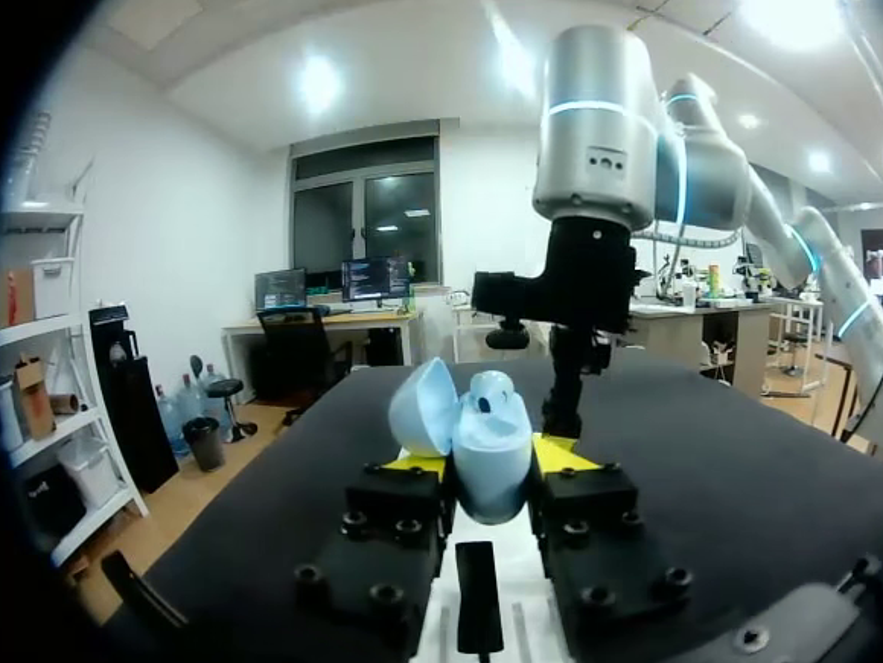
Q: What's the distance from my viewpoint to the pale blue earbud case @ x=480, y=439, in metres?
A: 0.089
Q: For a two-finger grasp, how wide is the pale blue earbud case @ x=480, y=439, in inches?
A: 0.9
